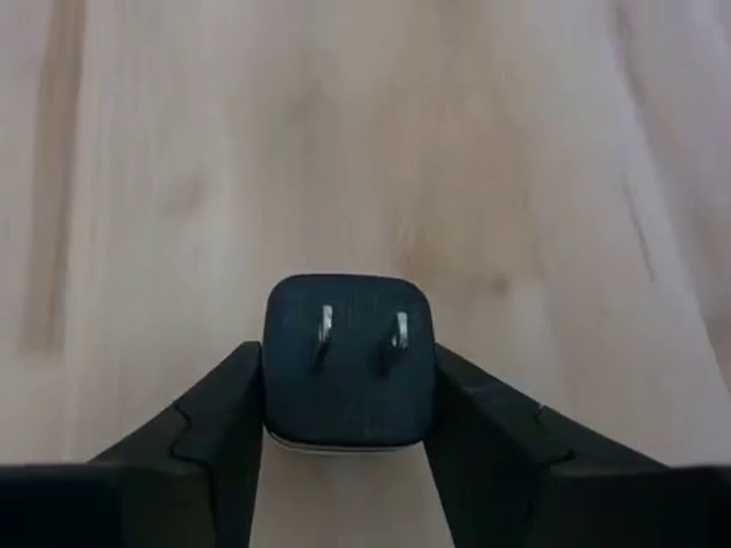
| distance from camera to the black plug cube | 3.5 inches |
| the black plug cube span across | 1.2 inches |
